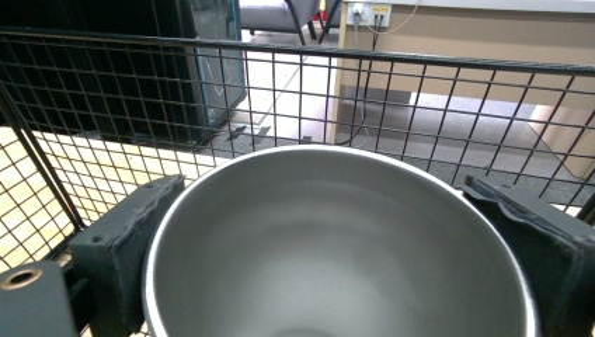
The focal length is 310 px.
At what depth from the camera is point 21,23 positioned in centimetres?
100.4

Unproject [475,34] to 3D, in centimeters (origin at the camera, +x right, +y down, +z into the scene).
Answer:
(69.4, -52.1, 117.9)

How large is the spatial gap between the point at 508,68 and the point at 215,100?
61.82 inches

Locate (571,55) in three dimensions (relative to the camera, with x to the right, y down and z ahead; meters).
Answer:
(1.051, -0.431, 1.160)

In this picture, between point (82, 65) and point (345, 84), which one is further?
point (345, 84)

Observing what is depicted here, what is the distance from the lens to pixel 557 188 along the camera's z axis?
1392 mm

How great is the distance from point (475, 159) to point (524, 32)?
2.370 ft

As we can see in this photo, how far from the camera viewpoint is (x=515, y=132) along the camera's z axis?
1.850m

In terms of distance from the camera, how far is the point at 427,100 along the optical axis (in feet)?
6.444

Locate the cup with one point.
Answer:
[337,238]

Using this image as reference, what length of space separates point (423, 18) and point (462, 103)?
0.938 metres

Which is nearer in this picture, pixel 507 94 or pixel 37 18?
pixel 37 18

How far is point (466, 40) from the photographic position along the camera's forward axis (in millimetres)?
1196

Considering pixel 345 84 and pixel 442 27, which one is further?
pixel 345 84

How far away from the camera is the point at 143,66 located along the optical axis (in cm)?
114.3

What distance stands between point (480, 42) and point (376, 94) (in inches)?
25.24

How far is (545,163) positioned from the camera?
166.8 cm

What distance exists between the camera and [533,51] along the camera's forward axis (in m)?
1.174
